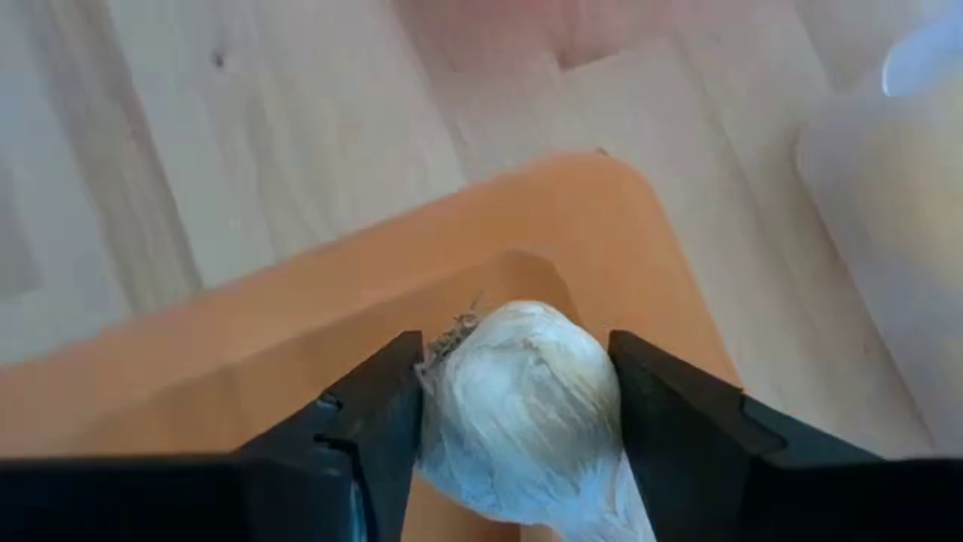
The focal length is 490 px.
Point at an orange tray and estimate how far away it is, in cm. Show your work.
Position in the image: (497, 243)
Opposite edges: (77, 344), (684, 265)
Size in pixels = √((684 − 77)² + (344 − 265)²) = 612 px
True size ≈ 20.8 cm
Depth = focal length × true size ÷ size in pixels = 490 × 20.8 ÷ 612 = 16.7 cm
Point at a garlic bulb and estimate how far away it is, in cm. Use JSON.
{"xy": [519, 414], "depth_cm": 9.1}
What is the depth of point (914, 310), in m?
0.16
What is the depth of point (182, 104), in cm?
17.0
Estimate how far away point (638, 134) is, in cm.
17.6
